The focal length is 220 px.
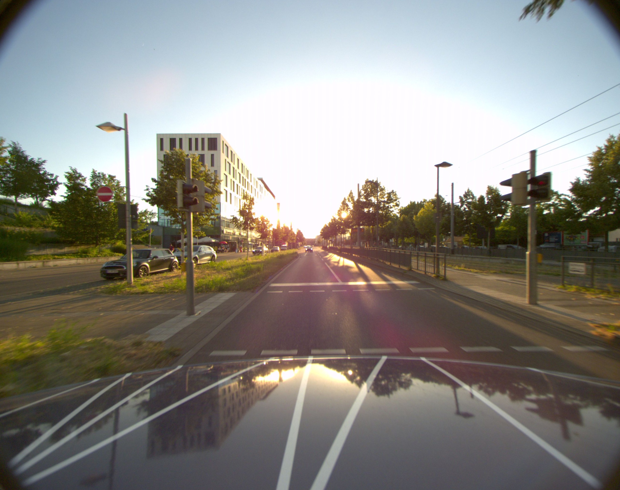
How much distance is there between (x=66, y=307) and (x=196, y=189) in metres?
5.50

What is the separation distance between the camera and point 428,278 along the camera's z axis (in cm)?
919

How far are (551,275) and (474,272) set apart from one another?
2817mm

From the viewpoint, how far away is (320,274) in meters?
12.2

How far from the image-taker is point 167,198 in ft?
31.0

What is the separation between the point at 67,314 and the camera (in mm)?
5642

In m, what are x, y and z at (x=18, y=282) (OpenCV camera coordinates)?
(-13.37, 1.60, 9.96)

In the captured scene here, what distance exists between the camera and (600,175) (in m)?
20.3

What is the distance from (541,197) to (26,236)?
2752 centimetres

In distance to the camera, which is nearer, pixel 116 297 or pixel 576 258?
pixel 116 297

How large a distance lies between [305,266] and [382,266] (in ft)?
19.1

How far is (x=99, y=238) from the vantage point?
72.2ft

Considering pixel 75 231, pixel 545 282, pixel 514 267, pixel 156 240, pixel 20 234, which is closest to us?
pixel 545 282

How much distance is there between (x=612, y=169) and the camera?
19104mm

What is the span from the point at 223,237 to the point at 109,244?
87.6ft

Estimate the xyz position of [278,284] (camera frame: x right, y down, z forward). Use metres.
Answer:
(-1.43, 1.59, 9.36)

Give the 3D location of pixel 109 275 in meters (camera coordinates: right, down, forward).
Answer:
(-8.85, 1.25, 9.55)

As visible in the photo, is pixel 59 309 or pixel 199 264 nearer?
pixel 59 309

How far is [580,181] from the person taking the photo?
22876mm

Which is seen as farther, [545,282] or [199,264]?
[199,264]

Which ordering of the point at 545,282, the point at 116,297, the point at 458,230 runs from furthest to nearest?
the point at 458,230 > the point at 545,282 > the point at 116,297

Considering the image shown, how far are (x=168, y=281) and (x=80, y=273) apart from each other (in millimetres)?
8196

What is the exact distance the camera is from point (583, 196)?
2055cm
